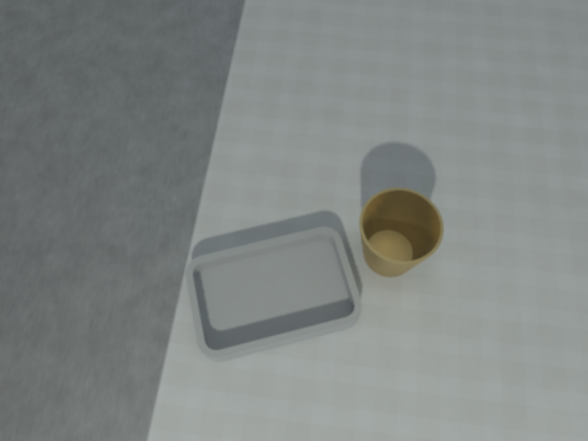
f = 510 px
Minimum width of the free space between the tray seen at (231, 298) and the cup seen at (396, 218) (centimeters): 1.8
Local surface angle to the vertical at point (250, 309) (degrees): 90
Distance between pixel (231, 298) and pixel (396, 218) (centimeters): 20.1
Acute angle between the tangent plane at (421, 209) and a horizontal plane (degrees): 80
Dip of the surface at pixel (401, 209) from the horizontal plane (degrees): 81
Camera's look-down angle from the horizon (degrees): 66
